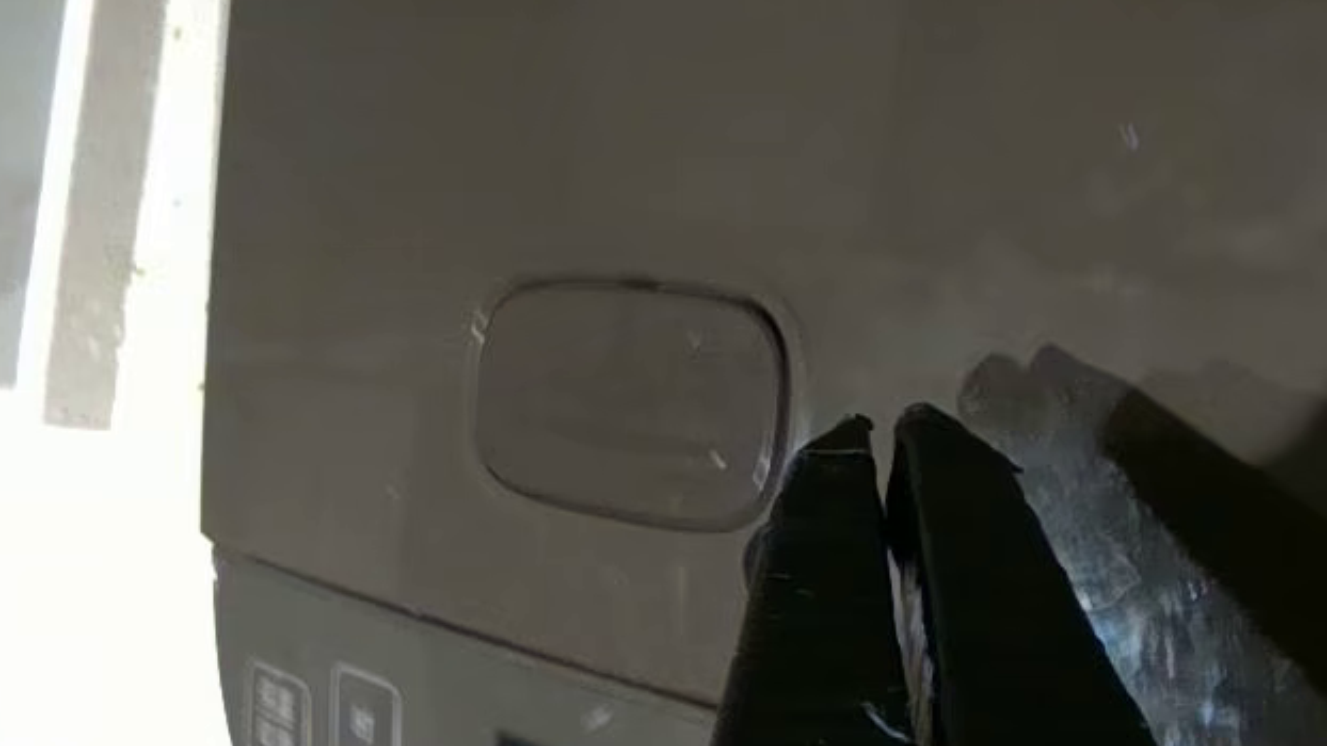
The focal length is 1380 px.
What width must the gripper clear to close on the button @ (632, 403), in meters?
0.034 meters
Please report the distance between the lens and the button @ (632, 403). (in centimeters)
19.0 centimeters
